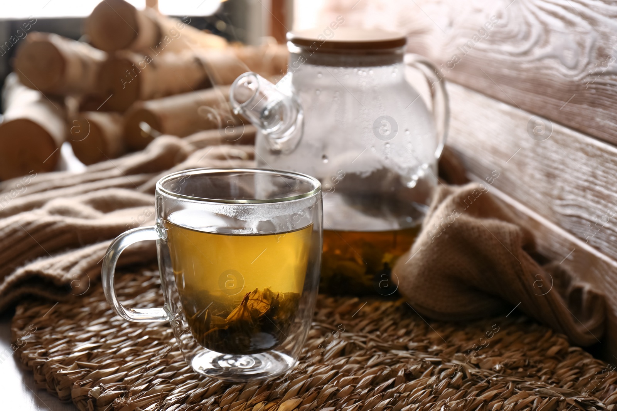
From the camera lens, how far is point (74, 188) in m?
0.88

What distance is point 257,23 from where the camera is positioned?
76.2 inches

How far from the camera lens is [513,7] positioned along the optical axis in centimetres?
75

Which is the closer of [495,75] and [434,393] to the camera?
[434,393]

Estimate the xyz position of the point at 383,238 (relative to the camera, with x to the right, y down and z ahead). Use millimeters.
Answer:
(80, 35, 638)

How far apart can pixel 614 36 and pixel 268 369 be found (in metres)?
0.44

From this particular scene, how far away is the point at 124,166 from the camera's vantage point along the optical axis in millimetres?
973

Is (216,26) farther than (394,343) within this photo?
Yes

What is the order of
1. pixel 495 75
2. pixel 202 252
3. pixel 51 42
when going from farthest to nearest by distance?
pixel 51 42
pixel 495 75
pixel 202 252

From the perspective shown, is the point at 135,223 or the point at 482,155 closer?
the point at 135,223

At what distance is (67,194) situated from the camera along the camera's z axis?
856 mm

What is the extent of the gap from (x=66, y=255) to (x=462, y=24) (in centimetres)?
65

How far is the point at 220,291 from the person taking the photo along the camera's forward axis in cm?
45

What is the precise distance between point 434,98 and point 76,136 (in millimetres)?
816

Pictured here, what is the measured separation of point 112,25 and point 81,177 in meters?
0.47

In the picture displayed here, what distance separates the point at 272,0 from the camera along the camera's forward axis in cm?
174

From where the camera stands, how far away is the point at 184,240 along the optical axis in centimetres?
45

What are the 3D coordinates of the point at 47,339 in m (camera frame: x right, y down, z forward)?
(-0.24, 0.12, 0.55)

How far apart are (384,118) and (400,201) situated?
0.10 metres

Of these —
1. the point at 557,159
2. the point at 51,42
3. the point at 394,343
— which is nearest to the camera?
the point at 394,343

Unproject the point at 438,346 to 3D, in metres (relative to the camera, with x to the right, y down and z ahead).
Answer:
(0.12, 0.13, 0.56)

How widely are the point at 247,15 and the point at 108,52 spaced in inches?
30.0

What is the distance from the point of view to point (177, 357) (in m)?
0.52
